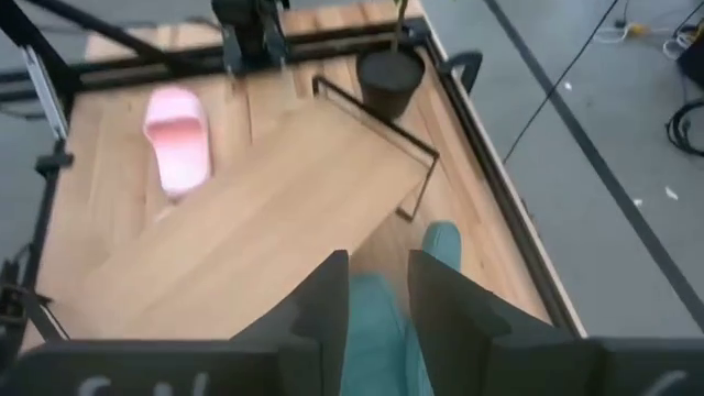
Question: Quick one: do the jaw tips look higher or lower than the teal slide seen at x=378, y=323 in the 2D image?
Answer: higher

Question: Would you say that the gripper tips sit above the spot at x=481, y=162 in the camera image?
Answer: no

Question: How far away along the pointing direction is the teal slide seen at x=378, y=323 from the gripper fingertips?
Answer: 256mm

